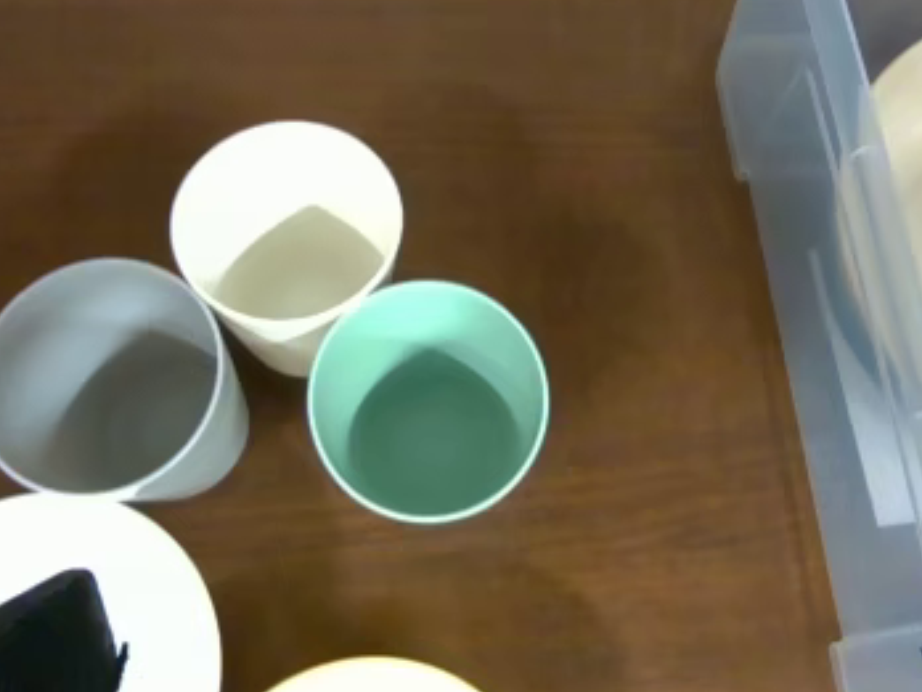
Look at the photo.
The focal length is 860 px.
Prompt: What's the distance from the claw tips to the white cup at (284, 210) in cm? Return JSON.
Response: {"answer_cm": 27.1}

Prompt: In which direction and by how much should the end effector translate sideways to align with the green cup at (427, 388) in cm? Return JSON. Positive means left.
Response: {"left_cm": 4.2}

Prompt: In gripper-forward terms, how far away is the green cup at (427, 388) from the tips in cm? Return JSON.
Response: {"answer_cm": 23.0}

